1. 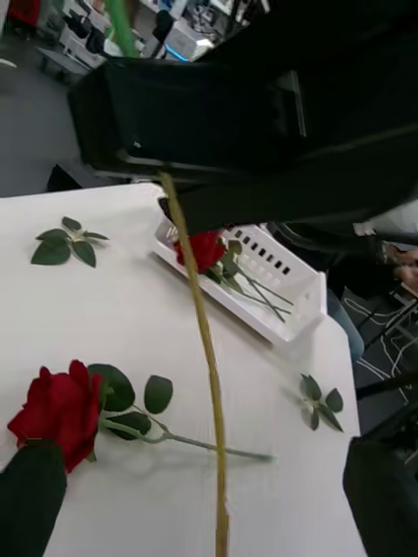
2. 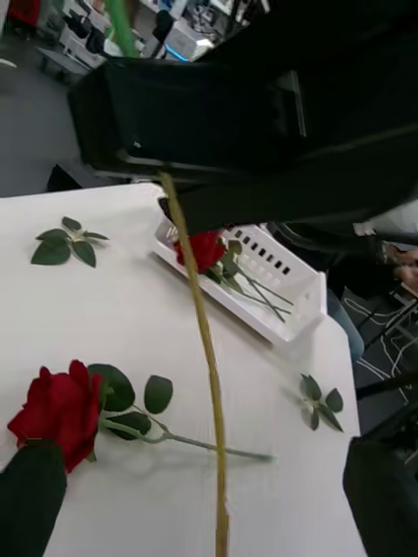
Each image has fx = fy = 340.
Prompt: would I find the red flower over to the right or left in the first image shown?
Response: left

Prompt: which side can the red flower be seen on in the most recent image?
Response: left

